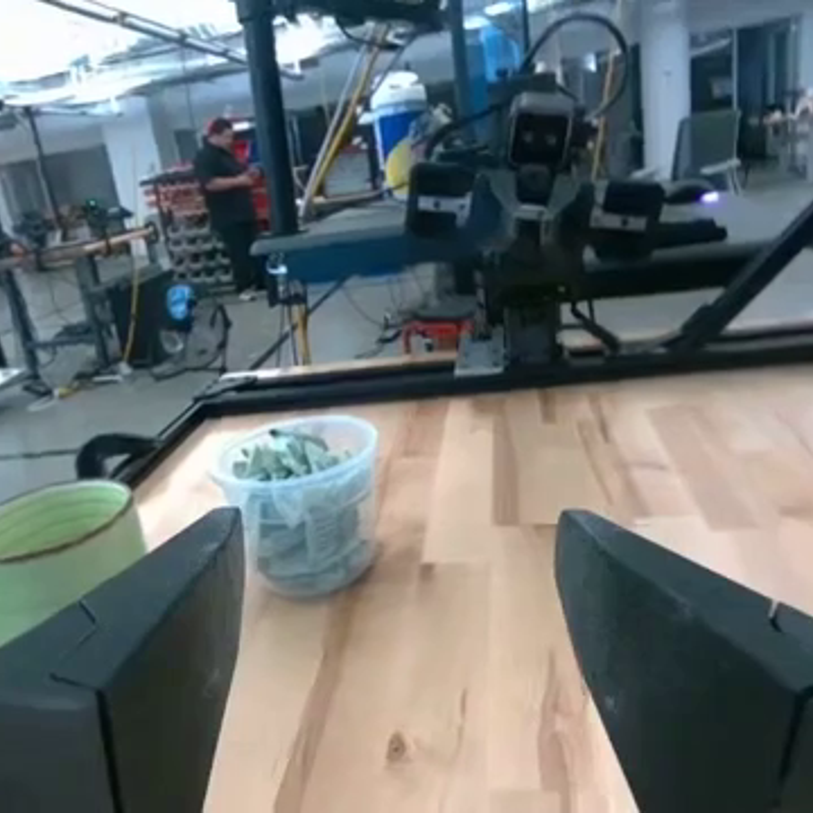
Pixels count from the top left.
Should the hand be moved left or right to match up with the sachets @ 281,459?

Easy: left.

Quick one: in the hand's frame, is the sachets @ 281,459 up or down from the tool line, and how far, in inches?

Move the gripper 4.0 in down.

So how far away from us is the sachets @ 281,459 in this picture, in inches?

Looks like 15.5 in.

